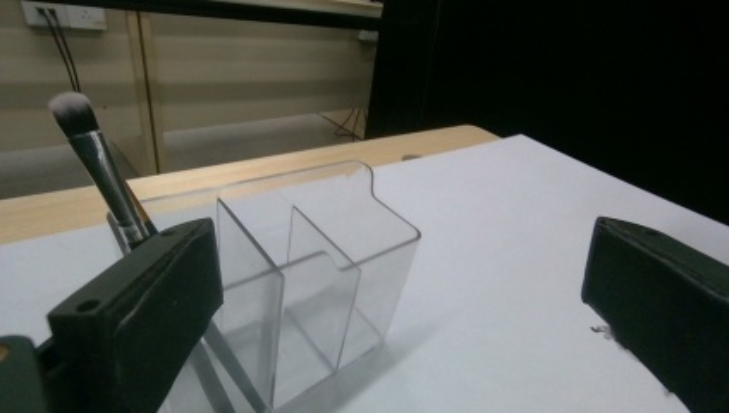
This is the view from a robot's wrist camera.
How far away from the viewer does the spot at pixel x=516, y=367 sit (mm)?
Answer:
around 241 millimetres
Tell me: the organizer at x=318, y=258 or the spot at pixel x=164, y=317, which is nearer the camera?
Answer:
the spot at pixel x=164, y=317
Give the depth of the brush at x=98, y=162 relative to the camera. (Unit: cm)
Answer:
around 13 centimetres
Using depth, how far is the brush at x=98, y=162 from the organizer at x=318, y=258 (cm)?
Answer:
around 8 centimetres
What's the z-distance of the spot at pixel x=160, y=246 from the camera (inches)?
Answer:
around 3 inches
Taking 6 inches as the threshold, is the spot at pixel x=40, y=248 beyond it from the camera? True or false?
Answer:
true
